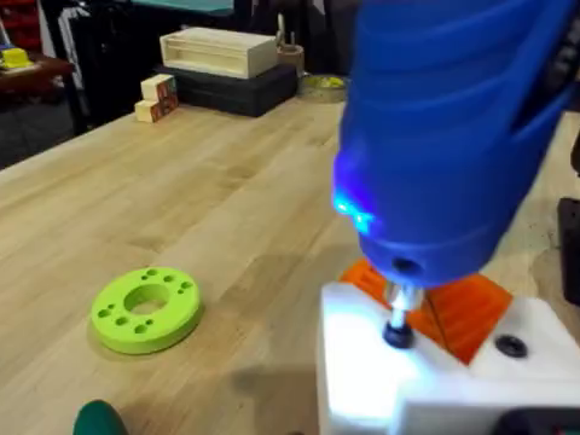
[request] What's the z-distance of pixel (x=494, y=97) from the camera?
[reply] roughly 9.1 centimeters
[request] Along the viewing direction, how far away is pixel (x=45, y=320)?
[reply] roughly 38.1 centimeters
[request] In the actual world, pixel (x=45, y=320) is how far from pixel (x=494, y=97)?
[reply] roughly 40.0 centimeters
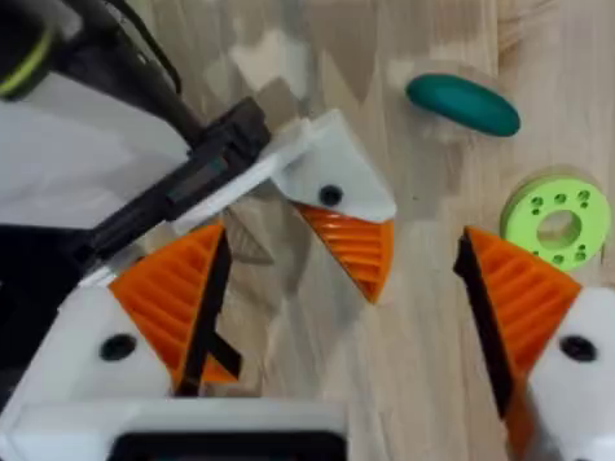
[request] What's the z-distance of the vegetable @ (x=464, y=104) from the camera?
[reply] roughly 33.8 centimeters
[request] Along the viewing direction, how far away is pixel (x=484, y=128)?
[reply] roughly 35.0 centimeters
[request] In the actual world, the white holder @ (x=320, y=172) is how far from pixel (x=122, y=387)?
[reply] roughly 12.4 centimeters
